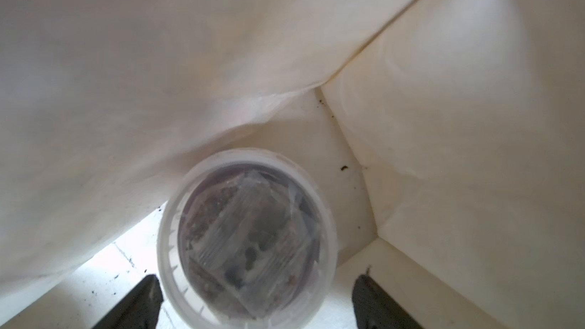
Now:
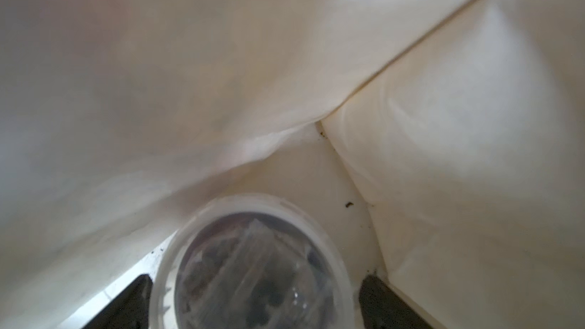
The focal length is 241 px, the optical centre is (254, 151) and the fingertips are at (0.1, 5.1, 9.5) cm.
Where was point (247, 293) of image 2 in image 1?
[244, 234]
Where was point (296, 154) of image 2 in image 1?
[297, 120]
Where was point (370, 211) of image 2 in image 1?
[364, 173]
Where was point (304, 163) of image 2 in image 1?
[304, 129]
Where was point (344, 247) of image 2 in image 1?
[338, 206]
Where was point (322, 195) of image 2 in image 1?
[319, 159]
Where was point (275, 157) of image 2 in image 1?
[277, 121]
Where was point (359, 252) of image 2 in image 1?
[352, 211]
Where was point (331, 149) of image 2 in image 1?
[330, 116]
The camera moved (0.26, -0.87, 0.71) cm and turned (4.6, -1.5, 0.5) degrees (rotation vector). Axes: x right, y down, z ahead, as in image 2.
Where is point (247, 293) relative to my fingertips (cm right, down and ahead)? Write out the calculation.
Same point in image 1: (244, 234)
Lens distortion: small, but non-square pixels can throw off triangulation
Estimated depth: about 8.2 cm
Right of the camera: about -0.2 cm
Down from the camera: about 4.5 cm
From the fingertips = (right, down, depth) - fingertips = (-0.2, 4.5, 8.2) - (0.1, 5.1, 9.5) = (-0.3, -0.6, -1.3) cm
Would closing now pinch that exact spot? maybe
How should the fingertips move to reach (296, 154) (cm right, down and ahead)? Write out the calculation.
Same point in image 1: (297, 120)
Lens distortion: small, but non-square pixels can throw off triangulation
Estimated depth: about 16.2 cm
Right of the camera = (x - centre x) * depth / focal length = (296 - 254) * 16.2 / 241 = 2.8 cm
Down from the camera = (y - centre y) * depth / focal length = (154 - 151) * 16.2 / 241 = 0.2 cm
From the fingertips = (right, down, depth) - fingertips = (2.8, 0.2, 16.2) - (0.1, 5.1, 9.5) = (2.7, -4.9, 6.7) cm
Would closing now pinch that exact spot? no
